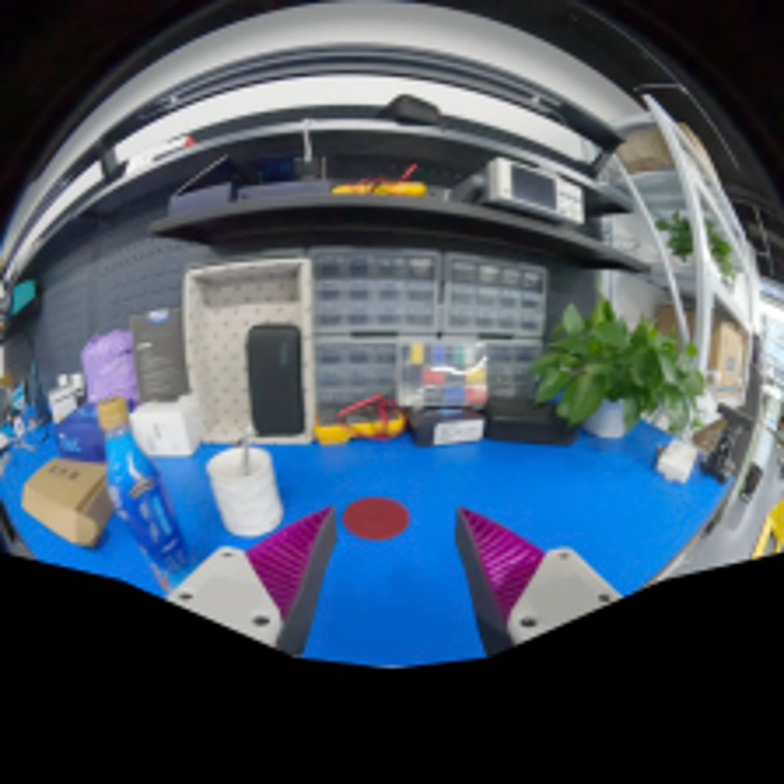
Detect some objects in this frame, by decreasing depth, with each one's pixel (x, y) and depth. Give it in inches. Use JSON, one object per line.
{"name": "clear plastic drawer cabinet", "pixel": [481, 295], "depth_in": 25.7}
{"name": "clear plastic drawer cabinet", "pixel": [355, 288], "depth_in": 23.9}
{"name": "black rectangular case", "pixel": [505, 418], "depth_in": 22.9}
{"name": "beige fabric bin", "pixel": [222, 306], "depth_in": 21.5}
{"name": "black rectangular case", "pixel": [274, 351], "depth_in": 20.4}
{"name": "white box", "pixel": [159, 428], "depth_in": 18.3}
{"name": "green potted plant", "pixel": [603, 372], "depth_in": 18.2}
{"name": "red round coaster", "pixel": [369, 516], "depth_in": 15.3}
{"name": "white ribbed cup", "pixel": [250, 505], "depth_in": 12.2}

